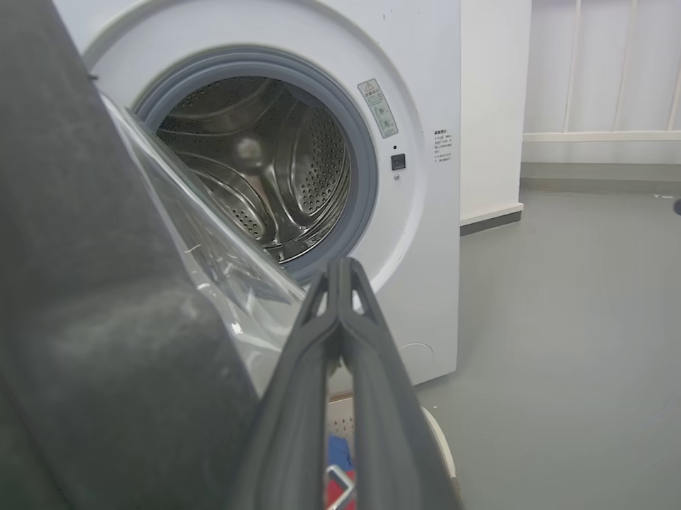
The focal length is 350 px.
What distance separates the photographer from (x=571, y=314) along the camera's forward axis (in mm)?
854

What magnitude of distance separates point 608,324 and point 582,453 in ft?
1.231

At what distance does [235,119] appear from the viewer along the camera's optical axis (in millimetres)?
766

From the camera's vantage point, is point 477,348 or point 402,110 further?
point 477,348

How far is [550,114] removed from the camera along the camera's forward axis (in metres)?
1.684

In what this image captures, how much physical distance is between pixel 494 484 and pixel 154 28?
783mm

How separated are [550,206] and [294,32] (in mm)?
1402

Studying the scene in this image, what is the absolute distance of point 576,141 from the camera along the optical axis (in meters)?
1.677

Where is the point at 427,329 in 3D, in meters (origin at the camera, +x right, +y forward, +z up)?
(0.161, 0.647, -0.140)

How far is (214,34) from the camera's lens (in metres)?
0.390

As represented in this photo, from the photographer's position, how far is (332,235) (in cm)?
55.6

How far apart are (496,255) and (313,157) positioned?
0.709 m

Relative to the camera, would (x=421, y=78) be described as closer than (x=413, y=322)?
Yes

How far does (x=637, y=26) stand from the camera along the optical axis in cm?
134.4

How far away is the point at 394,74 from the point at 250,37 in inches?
7.26

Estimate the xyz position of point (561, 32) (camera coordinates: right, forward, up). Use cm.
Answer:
(101.9, 149.7, 102.9)

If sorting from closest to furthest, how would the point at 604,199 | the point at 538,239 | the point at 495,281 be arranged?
1. the point at 495,281
2. the point at 538,239
3. the point at 604,199

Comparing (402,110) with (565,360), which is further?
(565,360)

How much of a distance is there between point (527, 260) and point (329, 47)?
0.957m

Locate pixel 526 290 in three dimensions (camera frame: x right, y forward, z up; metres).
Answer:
(0.527, 0.970, -0.101)

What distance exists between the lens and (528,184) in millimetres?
1633

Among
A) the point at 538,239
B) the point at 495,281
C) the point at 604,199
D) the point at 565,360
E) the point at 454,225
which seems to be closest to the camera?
the point at 454,225

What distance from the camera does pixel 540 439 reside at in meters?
0.595
